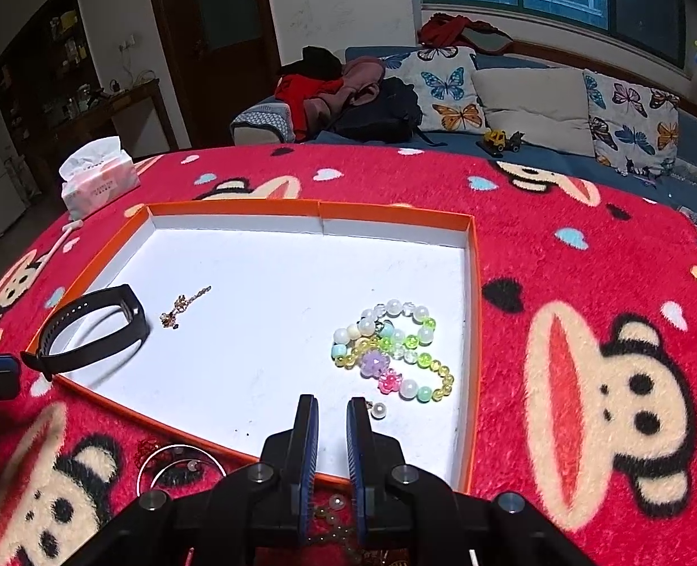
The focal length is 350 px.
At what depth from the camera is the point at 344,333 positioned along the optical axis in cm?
19.6

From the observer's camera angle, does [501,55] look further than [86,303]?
Yes

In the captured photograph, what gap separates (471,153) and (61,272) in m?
1.312

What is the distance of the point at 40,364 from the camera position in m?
0.149

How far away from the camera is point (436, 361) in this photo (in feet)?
0.603

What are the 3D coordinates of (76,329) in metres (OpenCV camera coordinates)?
(-0.228, 0.034, 0.224)

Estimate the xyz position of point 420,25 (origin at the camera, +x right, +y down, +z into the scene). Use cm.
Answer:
(40.9, -141.8, 148.3)

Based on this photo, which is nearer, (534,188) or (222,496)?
(222,496)

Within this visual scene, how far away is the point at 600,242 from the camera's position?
253 millimetres

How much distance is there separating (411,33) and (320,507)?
204.5cm

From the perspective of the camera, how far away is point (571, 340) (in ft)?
0.615

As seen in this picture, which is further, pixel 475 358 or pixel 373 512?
pixel 475 358

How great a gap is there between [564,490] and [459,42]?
6.226 feet

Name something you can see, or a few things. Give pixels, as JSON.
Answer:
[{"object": "pastel bead bracelet", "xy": [394, 348]}]

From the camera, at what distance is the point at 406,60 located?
1402 millimetres

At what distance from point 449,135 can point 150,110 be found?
2199mm

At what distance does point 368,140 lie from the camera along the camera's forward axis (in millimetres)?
1315

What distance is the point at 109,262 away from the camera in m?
0.261
